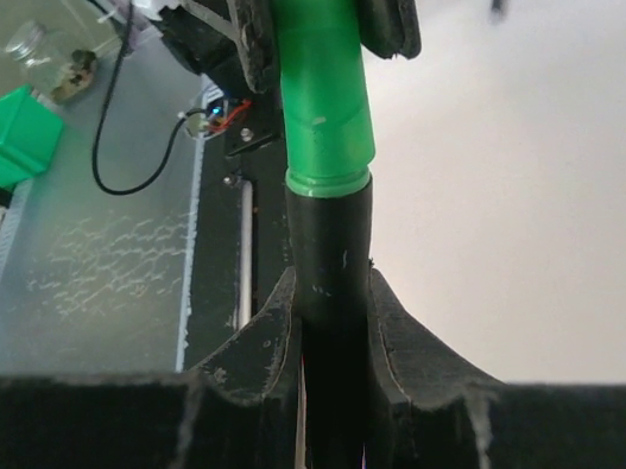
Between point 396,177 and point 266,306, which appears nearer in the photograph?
point 266,306

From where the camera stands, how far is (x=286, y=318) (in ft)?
0.34

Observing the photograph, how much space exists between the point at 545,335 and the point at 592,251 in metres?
0.07

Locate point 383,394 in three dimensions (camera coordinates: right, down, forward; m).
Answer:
(0.010, 0.022, 0.070)

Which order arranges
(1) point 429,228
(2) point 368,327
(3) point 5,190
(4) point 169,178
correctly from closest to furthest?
(2) point 368,327, (1) point 429,228, (4) point 169,178, (3) point 5,190

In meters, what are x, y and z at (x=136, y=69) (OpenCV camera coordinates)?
(-0.275, -0.258, 0.804)

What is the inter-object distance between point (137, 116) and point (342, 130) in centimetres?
70.6

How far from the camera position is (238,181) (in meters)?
0.55

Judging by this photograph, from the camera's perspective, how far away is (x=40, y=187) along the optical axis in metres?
0.78

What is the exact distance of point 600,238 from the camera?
0.33 metres

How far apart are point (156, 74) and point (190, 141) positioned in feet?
0.66

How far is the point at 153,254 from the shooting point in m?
0.56

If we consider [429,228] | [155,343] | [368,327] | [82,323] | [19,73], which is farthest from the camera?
[19,73]

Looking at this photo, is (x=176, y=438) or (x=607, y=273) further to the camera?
(x=607, y=273)

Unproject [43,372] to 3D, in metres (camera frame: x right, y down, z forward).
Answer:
(-0.288, 0.147, 0.567)

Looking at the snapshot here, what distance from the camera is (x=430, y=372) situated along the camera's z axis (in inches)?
3.00

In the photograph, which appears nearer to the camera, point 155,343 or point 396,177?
point 396,177

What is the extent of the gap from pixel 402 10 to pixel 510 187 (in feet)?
1.09

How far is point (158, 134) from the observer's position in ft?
2.21

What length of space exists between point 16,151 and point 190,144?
1.012 feet

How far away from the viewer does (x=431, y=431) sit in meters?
0.04

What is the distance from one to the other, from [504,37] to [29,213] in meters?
0.67

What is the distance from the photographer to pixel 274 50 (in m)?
0.08
